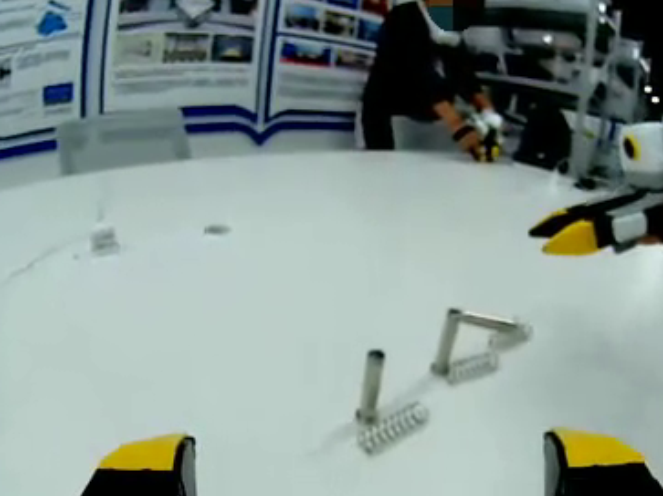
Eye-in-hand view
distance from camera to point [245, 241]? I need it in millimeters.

About 530 millimeters.

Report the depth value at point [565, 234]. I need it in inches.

About 11.7 inches.

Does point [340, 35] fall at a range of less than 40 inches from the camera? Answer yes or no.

No.

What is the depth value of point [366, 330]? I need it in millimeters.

About 355 millimeters.

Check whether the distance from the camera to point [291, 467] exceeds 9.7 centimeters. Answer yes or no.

Yes.

